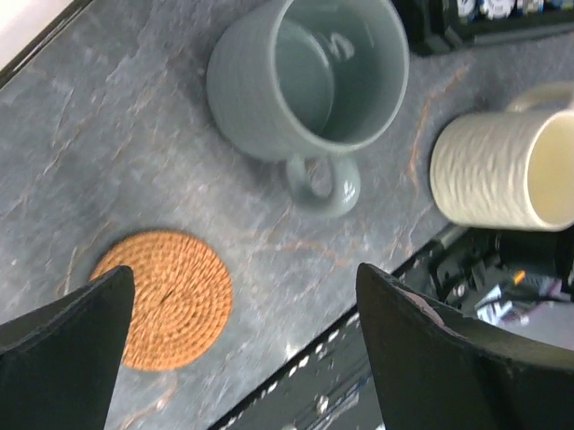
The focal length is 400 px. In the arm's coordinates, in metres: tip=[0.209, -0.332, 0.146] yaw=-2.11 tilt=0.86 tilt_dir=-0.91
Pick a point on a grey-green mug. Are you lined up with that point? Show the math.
Grey-green mug: pixel (307, 72)
Going straight down, the gripper lands at: (169, 235)
Offset right in the picture ≈ 0.102 m
Offset up in the picture ≈ 0.114 m
Picture right, in the arm's axes = (cos(yaw), sin(yaw)) = (cos(-2.11), sin(-2.11)) = (-0.513, -0.858)
Picture up, in the arm's axes = (-sin(yaw), cos(yaw)) = (0.858, -0.513)
Move = offset right × picture right + offset up × picture up = 0.102 × (-0.513, -0.858) + 0.114 × (0.858, -0.513) = (0.045, -0.146) m
Target = tip + move = (0.209, -0.332) + (0.045, -0.146) = (0.254, -0.478) m
Distance to move = √(0.045² + (-0.146)²) = 0.153 m
Lined up (within 0.02 m)? 0.153 ≥ 0.02, so no
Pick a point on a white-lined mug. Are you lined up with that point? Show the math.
White-lined mug: pixel (514, 157)
Going straight down, the gripper lands at: (169, 235)
Offset right in the picture ≈ 0.237 m
Offset up in the picture ≈ 0.052 m
Picture right, in the arm's axes = (cos(yaw), sin(yaw)) = (cos(-2.11), sin(-2.11)) = (-0.513, -0.858)
Picture up, in the arm's axes = (-sin(yaw), cos(yaw)) = (0.858, -0.513)
Move = offset right × picture right + offset up × picture up = 0.237 × (-0.513, -0.858) + 0.052 × (0.858, -0.513) = (-0.077, -0.230) m
Target = tip + move = (0.209, -0.332) + (-0.077, -0.230) = (0.132, -0.562) m
Distance to move = √((-0.077)² + (-0.230)²) = 0.243 m
Lined up (within 0.02 m)? 0.243 ≥ 0.02, so no
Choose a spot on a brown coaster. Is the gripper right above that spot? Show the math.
Brown coaster: pixel (183, 281)
Going straight down, the gripper lands at: (169, 235)
Offset right in the picture ≈ 0.008 m
Offset up in the picture ≈ -0.033 m
Picture right, in the arm's axes = (cos(yaw), sin(yaw)) = (cos(-2.11), sin(-2.11)) = (-0.513, -0.858)
Picture up, in the arm's axes = (-sin(yaw), cos(yaw)) = (0.858, -0.513)
Move = offset right × picture right + offset up × picture up = 0.008 × (-0.513, -0.858) + (-0.033) × (0.858, -0.513) = (-0.032, 0.010) m
Target = tip + move = (0.209, -0.332) + (-0.032, 0.010) = (0.177, -0.322) m
Distance to move = √((-0.032)² + 0.010²) = 0.034 m
Lined up (within 0.02 m)? 0.034 ≥ 0.02, so no
